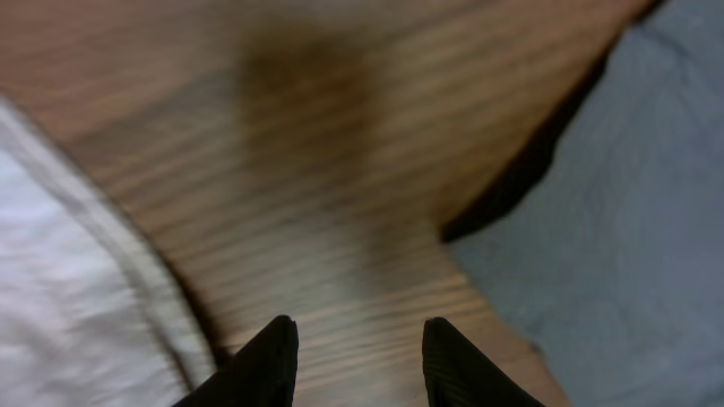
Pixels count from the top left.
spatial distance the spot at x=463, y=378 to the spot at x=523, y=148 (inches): 5.0
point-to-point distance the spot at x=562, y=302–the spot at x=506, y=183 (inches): 3.1
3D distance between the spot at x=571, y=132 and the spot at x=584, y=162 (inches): 0.6
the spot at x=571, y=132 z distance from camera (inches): 6.3
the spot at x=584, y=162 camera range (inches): 6.5
